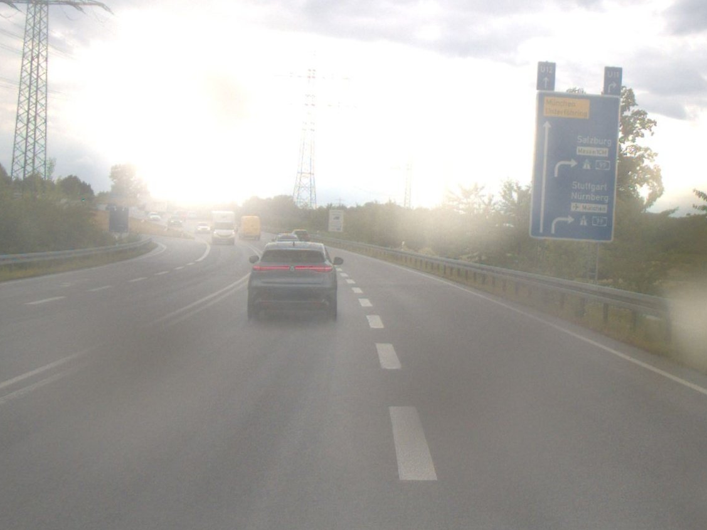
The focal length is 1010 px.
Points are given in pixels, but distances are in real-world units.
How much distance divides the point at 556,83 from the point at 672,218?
9091 millimetres

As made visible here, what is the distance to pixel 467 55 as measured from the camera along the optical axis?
32943mm

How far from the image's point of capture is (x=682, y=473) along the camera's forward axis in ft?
22.4

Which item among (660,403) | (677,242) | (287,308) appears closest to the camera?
(660,403)

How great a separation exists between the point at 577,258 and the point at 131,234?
115 feet

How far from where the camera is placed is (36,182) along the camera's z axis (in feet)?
201

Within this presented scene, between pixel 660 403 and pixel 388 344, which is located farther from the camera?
pixel 388 344

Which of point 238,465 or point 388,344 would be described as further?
point 388,344

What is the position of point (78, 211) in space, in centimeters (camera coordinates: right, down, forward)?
(-1695, -317, 6336)

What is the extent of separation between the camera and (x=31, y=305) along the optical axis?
2360 cm

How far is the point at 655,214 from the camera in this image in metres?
32.6

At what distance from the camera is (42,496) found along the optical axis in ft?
20.6

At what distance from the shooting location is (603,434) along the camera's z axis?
8.18 m

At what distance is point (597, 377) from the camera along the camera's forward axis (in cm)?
1182

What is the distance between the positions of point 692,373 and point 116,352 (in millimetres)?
7710

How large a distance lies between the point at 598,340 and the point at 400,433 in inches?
348

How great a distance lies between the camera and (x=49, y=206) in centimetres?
6164

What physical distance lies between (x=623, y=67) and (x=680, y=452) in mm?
27330

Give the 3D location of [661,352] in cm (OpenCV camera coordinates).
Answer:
(454, 123, 1478)

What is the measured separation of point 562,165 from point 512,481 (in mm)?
27247

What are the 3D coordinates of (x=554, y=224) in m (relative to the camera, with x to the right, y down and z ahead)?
(6.61, -1.26, 32.93)

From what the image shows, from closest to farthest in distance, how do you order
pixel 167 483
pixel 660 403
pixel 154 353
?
1. pixel 167 483
2. pixel 660 403
3. pixel 154 353

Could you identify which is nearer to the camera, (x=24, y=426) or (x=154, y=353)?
(x=24, y=426)
